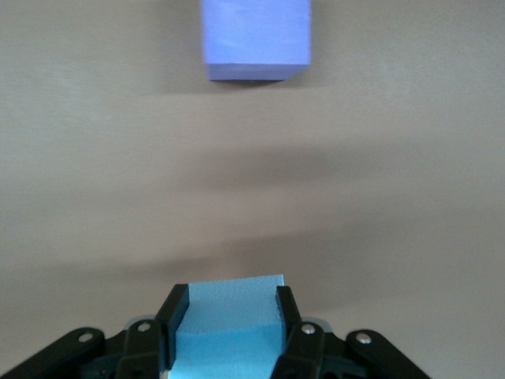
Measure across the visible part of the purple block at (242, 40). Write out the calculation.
Actual size: about 6.3 cm
Endpoints: (202, 40), (311, 40)
Size in pixels = 311 - 202 = 109 px
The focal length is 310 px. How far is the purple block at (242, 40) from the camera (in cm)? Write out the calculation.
Distance = focal length * actual size / size in pixels = 310 * 6.3 / 109 = 17.9 cm
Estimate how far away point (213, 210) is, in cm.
24.7
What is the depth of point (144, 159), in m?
0.23
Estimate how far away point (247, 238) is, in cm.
25.6
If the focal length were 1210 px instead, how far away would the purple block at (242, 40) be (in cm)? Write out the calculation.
Distance = focal length * actual size / size in pixels = 1210 * 6.3 / 109 = 69.9 cm
